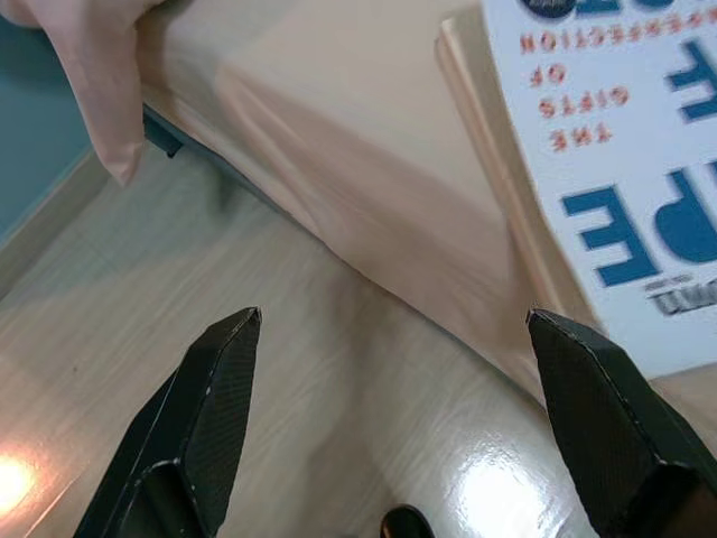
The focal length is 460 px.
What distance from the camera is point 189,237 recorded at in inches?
32.61

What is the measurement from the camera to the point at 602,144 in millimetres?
211

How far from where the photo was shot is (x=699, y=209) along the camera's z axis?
0.639 feet

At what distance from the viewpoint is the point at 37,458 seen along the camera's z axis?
0.720 meters

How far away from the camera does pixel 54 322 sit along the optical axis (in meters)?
0.816

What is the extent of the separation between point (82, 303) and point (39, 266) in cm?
13.3

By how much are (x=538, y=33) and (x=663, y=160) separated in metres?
0.090

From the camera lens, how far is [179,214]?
85.0 centimetres

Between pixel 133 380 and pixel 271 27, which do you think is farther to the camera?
pixel 133 380

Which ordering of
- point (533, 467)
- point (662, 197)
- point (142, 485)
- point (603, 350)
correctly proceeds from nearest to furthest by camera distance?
point (142, 485) → point (603, 350) → point (662, 197) → point (533, 467)

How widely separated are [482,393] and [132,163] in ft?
1.757

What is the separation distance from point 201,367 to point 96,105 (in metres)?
0.386

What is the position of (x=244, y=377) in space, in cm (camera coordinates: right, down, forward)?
(-2.4, 2.5, 9.7)

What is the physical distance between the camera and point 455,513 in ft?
1.981

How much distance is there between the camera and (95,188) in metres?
0.899

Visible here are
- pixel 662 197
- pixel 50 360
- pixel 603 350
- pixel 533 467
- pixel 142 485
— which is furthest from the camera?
pixel 50 360

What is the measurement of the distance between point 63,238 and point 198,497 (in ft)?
3.190

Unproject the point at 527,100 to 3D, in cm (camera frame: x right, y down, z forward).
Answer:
(8.4, -8.0, 22.2)

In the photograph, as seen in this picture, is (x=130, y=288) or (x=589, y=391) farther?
(x=130, y=288)

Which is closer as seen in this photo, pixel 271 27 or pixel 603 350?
pixel 603 350

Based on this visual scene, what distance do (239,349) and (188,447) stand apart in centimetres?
2.8

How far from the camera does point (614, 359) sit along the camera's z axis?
8.2cm

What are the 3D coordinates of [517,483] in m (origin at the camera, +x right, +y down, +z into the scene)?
(0.216, 0.298, 0.608)
